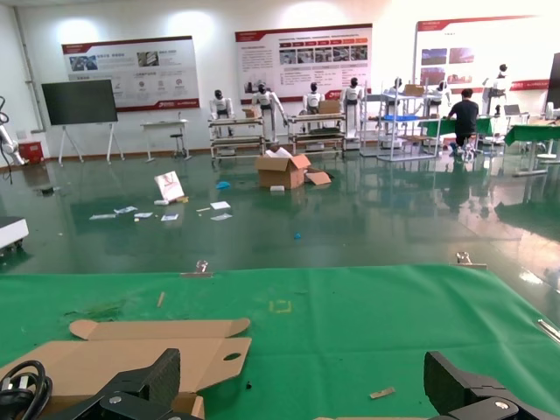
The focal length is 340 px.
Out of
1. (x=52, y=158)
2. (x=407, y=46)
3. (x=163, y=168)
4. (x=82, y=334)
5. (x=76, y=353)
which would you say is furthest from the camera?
(x=52, y=158)

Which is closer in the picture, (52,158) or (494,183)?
(494,183)

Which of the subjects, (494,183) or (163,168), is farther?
(163,168)

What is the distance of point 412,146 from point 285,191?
3.419 metres

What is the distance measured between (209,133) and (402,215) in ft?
15.894

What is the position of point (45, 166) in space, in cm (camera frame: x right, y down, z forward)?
(-467.2, -89.8, 669.3)

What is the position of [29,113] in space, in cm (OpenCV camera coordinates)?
(-482.9, -189.1, 647.8)

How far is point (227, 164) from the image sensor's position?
6265 mm

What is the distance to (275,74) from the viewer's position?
6766 mm

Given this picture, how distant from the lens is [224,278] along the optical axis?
74.0 centimetres

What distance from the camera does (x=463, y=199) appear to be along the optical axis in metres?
3.852

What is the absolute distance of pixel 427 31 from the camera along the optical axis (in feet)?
20.728

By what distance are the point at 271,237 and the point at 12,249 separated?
2.170 m

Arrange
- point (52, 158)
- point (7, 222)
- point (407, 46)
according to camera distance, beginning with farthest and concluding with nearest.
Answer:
1. point (52, 158)
2. point (407, 46)
3. point (7, 222)

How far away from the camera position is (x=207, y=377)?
41.6 centimetres

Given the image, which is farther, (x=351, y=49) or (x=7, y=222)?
(x=351, y=49)

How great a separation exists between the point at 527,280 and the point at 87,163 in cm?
720.7

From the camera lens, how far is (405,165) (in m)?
5.671

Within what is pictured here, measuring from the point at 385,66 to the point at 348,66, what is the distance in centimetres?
70.9

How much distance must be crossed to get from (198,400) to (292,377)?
0.452 feet

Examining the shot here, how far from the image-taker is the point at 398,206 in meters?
3.658

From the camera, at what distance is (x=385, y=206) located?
3.701 metres

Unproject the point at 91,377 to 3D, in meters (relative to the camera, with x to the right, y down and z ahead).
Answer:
(-0.244, 0.212, 0.435)
